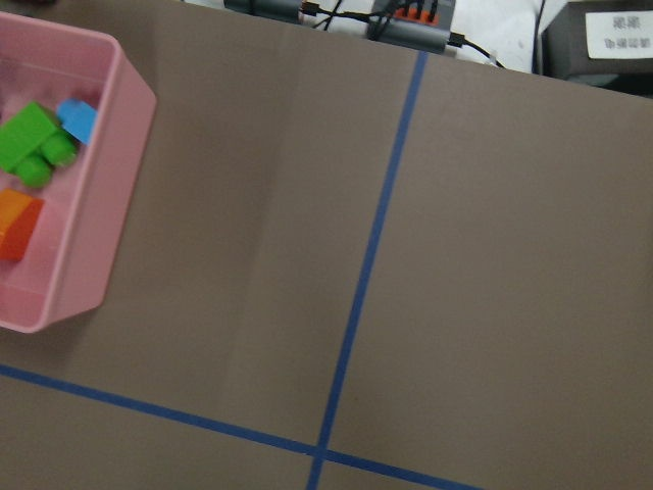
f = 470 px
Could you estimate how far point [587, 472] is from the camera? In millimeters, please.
434 millimetres
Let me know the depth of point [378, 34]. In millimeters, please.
505 millimetres
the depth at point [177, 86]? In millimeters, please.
469 millimetres
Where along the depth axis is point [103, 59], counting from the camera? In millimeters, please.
413 millimetres
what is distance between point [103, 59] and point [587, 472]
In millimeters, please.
574 millimetres
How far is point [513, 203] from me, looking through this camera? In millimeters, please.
450 millimetres
